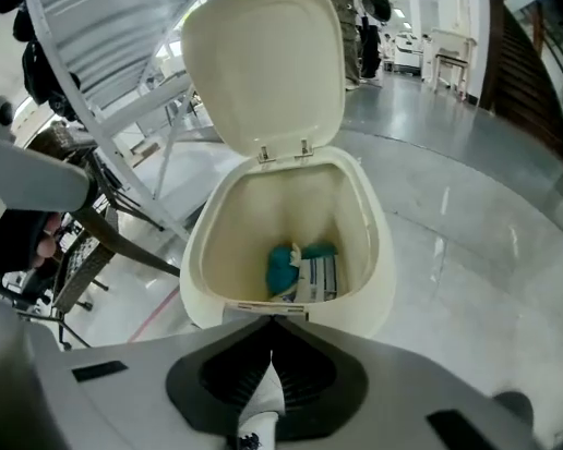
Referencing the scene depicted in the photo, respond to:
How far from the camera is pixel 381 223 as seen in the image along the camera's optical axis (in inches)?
5.84

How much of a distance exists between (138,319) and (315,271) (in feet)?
2.70

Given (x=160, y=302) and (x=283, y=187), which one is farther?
(x=160, y=302)

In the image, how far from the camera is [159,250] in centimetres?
77.3

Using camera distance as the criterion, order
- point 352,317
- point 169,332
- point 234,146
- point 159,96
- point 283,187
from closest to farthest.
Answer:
1. point 352,317
2. point 234,146
3. point 283,187
4. point 159,96
5. point 169,332

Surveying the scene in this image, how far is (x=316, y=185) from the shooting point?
0.971 feet

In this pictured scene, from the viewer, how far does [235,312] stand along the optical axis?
13.4 cm

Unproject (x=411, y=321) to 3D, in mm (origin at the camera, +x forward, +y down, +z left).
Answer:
(368, 285, -391)

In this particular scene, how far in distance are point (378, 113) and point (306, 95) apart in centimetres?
67.0

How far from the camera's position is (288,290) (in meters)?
0.39

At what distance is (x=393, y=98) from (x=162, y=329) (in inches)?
70.97

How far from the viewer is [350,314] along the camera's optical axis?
118mm

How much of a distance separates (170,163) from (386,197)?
55.47 inches

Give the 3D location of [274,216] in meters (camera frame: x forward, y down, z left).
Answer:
(0.359, -0.019, 0.016)

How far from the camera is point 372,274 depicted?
125 mm

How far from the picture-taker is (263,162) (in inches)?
10.44

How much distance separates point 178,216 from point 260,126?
0.56 metres

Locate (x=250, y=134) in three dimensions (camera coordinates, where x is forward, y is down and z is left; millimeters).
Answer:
(242, -146, 49)

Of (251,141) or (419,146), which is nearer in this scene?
(251,141)

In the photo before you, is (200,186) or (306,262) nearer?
(306,262)

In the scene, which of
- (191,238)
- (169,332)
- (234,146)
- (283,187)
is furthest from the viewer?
(169,332)

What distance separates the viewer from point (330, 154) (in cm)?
23.4

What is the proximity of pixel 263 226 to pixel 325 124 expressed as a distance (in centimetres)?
23.3
